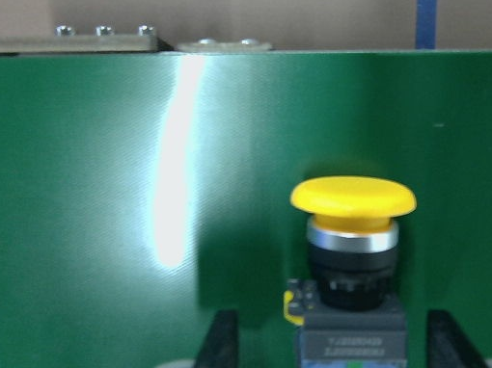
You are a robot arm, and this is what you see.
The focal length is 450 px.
Query: Check the distance from my fingertips to the yellow button. Report lengths in m. Roughly is fine. Use a full sentence.
Result: The yellow button lies roughly 0.05 metres from the fingertips.
